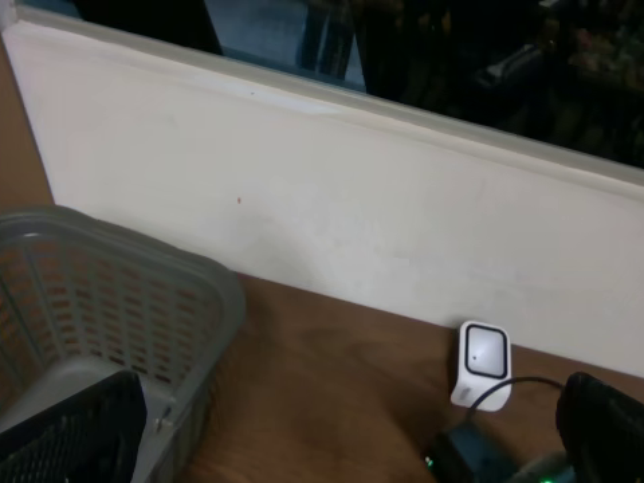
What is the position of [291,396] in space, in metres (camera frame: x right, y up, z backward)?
(-0.046, -0.239, -0.675)

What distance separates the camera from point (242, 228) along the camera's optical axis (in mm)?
772

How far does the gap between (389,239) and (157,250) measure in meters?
0.37

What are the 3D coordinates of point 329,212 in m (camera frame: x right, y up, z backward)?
(0.013, 0.047, -0.708)

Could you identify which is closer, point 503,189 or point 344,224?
point 503,189

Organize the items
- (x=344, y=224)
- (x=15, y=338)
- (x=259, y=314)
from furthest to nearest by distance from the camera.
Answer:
(x=259, y=314) → (x=344, y=224) → (x=15, y=338)

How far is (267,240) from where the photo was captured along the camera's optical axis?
0.78 metres

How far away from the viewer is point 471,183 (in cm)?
61.6

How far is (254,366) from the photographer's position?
703mm

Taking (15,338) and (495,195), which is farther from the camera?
(495,195)

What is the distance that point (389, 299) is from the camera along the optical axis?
80.6 centimetres

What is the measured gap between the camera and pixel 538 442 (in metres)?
0.68

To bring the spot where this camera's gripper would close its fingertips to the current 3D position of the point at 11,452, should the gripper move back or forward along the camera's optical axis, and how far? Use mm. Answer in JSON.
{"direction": "back", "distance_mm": 29}

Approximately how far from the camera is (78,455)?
8.1 cm

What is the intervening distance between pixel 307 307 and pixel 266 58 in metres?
0.43

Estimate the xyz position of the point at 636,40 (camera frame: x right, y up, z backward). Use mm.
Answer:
(386, 246, -509)

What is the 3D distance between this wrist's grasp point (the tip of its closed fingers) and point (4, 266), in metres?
0.53

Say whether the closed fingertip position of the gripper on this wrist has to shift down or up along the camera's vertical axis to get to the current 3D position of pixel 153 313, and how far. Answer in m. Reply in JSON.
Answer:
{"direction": "down", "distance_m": 0.051}

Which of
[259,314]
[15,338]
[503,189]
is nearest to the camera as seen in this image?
[15,338]

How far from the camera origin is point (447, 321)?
31.88 inches

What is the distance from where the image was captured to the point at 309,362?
28.40 inches

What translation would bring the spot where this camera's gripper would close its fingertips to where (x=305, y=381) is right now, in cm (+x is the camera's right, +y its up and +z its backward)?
(-3.0, -18.9, -60.1)

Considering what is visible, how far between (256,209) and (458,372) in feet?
1.37

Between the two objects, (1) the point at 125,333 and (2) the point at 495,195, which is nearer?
(1) the point at 125,333

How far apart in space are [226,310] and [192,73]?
357 mm

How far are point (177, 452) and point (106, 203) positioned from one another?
507mm

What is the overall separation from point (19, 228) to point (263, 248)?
38.0 cm
